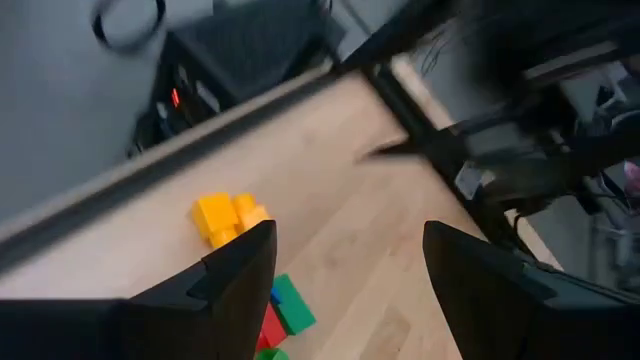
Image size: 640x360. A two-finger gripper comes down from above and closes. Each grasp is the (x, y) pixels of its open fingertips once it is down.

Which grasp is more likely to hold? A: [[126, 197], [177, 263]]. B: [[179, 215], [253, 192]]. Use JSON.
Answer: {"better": "B", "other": "misses"}

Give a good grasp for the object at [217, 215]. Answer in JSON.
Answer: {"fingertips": [[211, 189], [240, 240]]}

